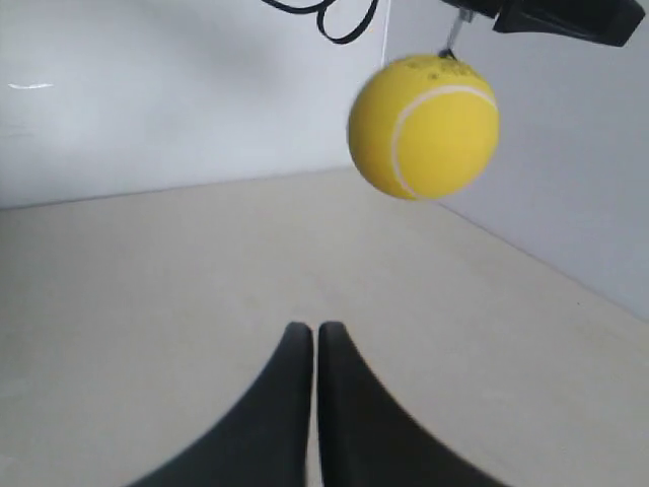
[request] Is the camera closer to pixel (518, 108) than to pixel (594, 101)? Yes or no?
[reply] no
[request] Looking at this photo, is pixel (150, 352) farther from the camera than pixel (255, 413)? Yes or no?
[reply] yes
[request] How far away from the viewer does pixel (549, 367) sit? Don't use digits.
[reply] nineteen inches
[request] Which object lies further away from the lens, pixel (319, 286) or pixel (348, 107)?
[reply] pixel (348, 107)
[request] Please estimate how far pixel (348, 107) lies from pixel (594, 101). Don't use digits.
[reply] eighteen inches
